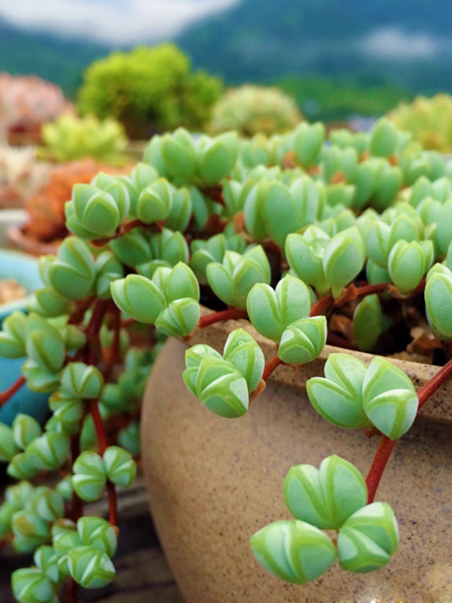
The green succulent leaf at pixel 293,550 to the red stem at pixel 101,450, how far, in cm? Just the number.
7.2
How broad is the green succulent leaf at pixel 293,550, in cm? Just the number.
1.2
In this picture, how far from the camera is the red stem at pixel 101,450, in cm? Just the number.
23.1
What's the range from the camera to the green succulent leaf at pixel 293,550, in cm? Just the number.
17.5
